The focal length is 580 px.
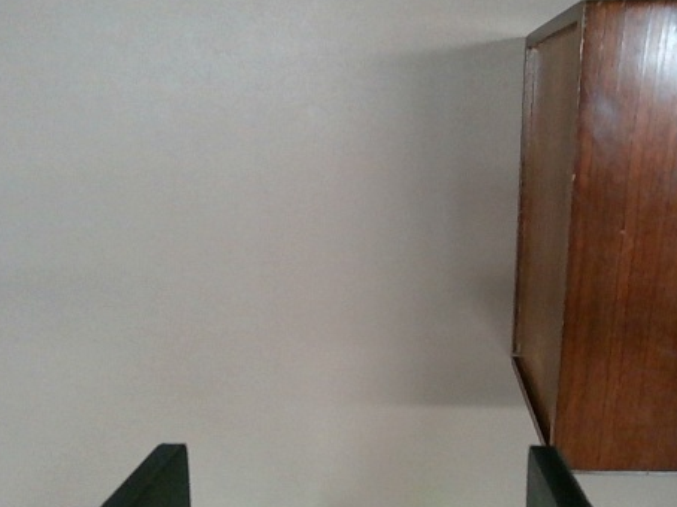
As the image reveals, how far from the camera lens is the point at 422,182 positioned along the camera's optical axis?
1.974ft

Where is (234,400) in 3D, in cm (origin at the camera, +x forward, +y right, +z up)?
(69.4, -12.1, -17.4)

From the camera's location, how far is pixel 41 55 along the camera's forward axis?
626mm

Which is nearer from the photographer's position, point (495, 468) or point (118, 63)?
point (118, 63)

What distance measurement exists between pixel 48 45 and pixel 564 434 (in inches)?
24.34

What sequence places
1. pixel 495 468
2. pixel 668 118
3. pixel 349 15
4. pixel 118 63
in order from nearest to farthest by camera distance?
pixel 668 118 < pixel 349 15 < pixel 118 63 < pixel 495 468

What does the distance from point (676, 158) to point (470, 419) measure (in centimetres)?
39.8

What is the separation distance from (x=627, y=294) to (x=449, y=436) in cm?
34.1

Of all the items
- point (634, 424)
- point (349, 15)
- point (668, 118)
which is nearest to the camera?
point (668, 118)

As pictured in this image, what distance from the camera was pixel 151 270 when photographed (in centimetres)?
66.8

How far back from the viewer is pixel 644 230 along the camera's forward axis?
0.380m

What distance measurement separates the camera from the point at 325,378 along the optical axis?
2.202 feet

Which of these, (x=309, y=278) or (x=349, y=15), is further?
(x=309, y=278)

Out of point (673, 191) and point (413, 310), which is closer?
point (673, 191)

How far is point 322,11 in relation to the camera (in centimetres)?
57.5

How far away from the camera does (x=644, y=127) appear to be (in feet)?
1.194

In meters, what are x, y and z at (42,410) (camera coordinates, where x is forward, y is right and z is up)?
(0.732, -0.357, -0.191)

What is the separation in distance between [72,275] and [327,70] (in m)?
0.369

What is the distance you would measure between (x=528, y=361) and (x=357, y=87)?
0.323 meters

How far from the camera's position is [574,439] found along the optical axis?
0.424 m

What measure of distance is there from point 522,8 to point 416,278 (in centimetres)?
29.3

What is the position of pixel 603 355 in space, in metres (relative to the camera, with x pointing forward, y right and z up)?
(0.405, 0.194, -0.075)

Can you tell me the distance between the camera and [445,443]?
67.2 cm
